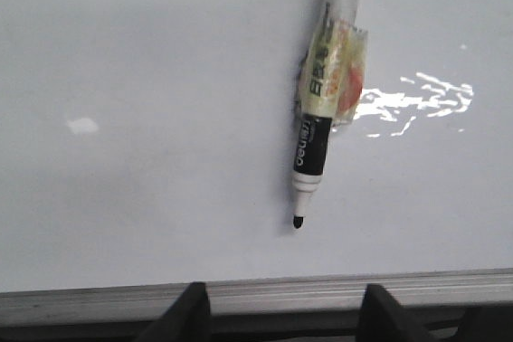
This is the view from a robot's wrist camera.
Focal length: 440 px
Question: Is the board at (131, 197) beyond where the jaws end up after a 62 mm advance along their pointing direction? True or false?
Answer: True.

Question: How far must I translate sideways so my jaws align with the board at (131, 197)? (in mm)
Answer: 77 mm to the left.

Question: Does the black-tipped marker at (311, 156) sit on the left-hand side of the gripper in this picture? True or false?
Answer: False.

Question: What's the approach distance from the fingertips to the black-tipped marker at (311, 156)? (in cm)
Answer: 9.8 cm.

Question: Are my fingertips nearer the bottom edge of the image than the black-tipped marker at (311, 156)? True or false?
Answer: True.

